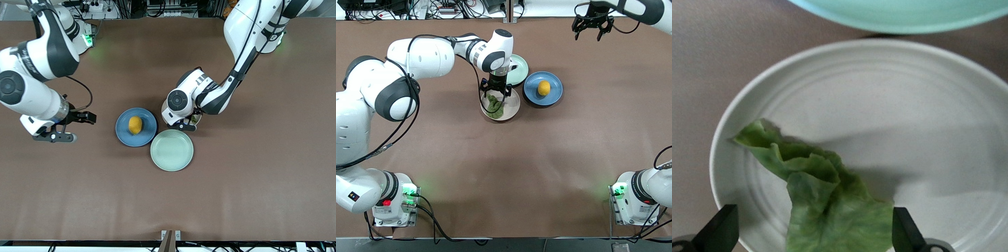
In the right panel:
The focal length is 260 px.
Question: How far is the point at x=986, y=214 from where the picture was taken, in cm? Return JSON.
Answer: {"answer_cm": 17.7}

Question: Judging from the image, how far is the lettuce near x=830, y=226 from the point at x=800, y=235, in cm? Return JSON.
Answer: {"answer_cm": 2.1}

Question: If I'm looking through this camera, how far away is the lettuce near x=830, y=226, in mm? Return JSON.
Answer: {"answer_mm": 180}

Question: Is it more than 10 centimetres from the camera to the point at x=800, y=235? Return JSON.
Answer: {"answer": true}

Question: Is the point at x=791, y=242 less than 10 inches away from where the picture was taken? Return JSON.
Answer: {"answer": true}

